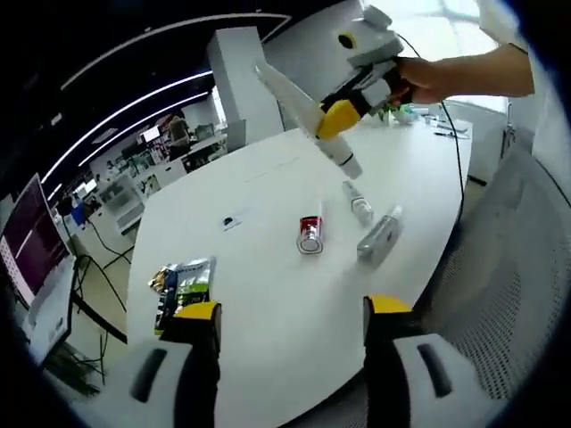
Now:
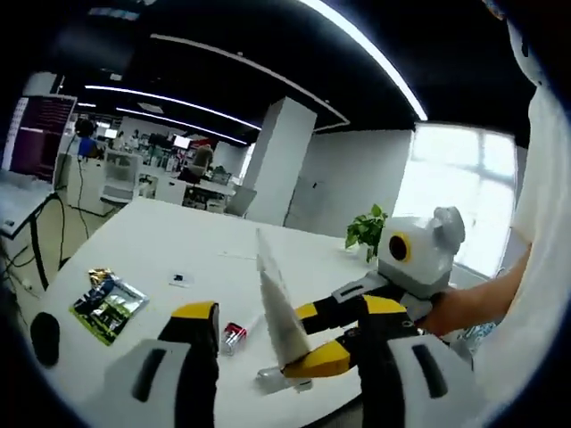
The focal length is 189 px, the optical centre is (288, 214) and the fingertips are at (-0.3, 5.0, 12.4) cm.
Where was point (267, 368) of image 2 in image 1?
[363, 239]
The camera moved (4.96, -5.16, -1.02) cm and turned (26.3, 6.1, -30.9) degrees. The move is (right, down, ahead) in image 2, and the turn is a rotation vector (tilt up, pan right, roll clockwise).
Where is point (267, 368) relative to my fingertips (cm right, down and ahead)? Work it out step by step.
In image 1: (363, 239)
Lens distortion: too large to triangulate
Depth ≈ 21.2 cm
Right of the camera ≈ -3.3 cm
Down from the camera ≈ 23.2 cm
Offset = (right, down, depth) - fingertips = (-3.3, 23.2, 21.2) - (-0.3, 5.0, 12.4) = (-3.0, 18.2, 8.8) cm
If I closed now, would that point be between the fingertips? no
